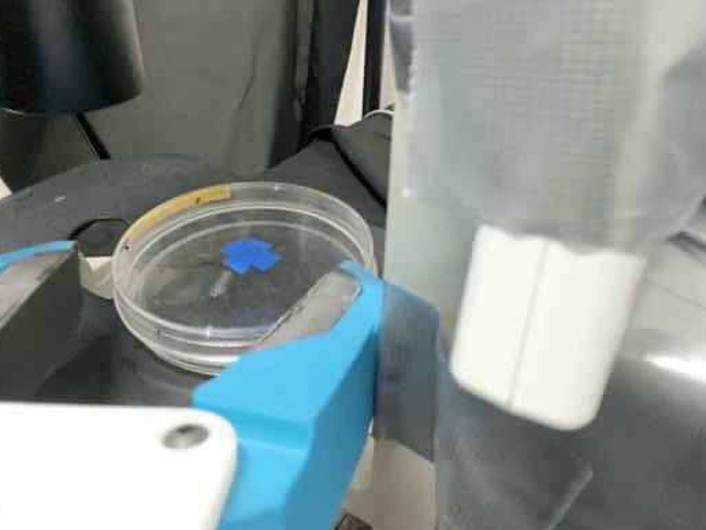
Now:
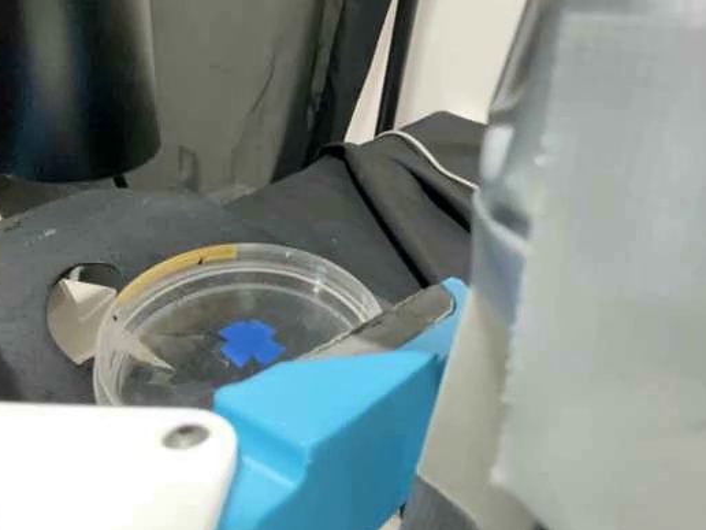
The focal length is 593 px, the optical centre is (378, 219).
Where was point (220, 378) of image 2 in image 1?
[228, 297]
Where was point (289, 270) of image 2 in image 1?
[280, 205]
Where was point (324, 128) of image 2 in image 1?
[313, 119]
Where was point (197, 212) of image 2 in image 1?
[193, 172]
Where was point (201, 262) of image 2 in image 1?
[199, 202]
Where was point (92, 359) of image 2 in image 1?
[111, 292]
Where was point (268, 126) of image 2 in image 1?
[257, 122]
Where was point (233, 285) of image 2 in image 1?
[232, 223]
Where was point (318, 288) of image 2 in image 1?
[308, 216]
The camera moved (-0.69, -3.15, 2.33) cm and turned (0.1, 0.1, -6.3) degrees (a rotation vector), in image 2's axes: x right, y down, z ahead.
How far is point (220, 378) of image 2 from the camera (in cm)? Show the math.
In image 1: (228, 297)
Lens distortion: small
Without the rotation = (228, 297) rotated by (-0.1, -0.1, 6.3) degrees = (219, 281)
Disparity in y = 281 - 378 = -97 px
Pixels from centre = 281 - 219 = 62 px
Depth = (focal length * move down - pixels from centre * move ahead) / disparity = (593 * (-3.15) - 62 * 2.33) / (-97) = (-1867.95 - 144.46) / (-97) = -2012.41 / (-97) = 20.7 cm
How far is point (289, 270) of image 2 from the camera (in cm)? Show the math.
In image 1: (280, 205)
Lens distortion: small
Without the rotation = (280, 205) rotated by (-0.1, -0.1, 6.3) degrees = (281, 195)
Disparity in y = 195 - 270 = -75 px
Pixels from centre = 195 - 219 = -24 px
Depth = (focal length * move down - pixels from centre * move ahead) / disparity = (593 * (-3.15) - (-24) * 2.33) / (-75) = (-1867.95 - (-55.92)) / (-75) = -1812.03 / (-75) = 24.2 cm
